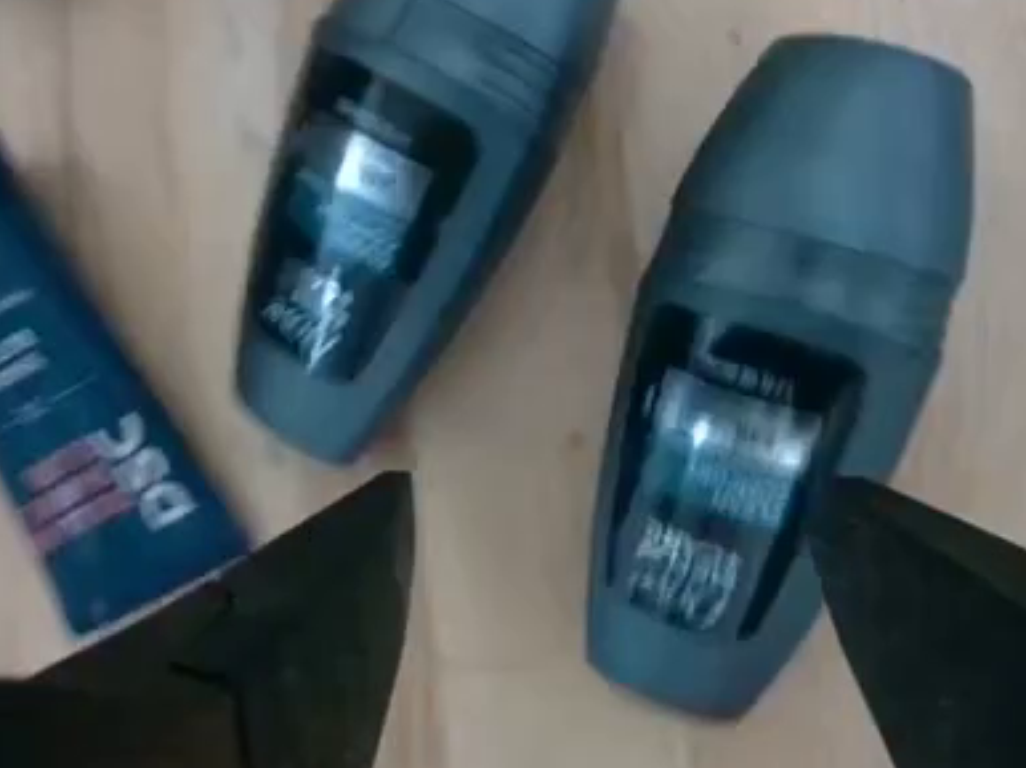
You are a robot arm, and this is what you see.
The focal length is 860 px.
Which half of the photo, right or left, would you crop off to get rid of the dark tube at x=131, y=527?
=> left
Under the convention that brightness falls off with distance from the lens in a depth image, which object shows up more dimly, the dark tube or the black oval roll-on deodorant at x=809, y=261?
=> the dark tube
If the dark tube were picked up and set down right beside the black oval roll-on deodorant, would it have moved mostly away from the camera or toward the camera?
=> toward the camera
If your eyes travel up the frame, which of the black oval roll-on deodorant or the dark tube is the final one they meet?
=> the black oval roll-on deodorant
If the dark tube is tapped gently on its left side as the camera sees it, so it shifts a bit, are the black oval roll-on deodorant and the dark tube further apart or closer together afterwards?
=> closer together
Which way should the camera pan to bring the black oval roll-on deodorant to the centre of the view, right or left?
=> right
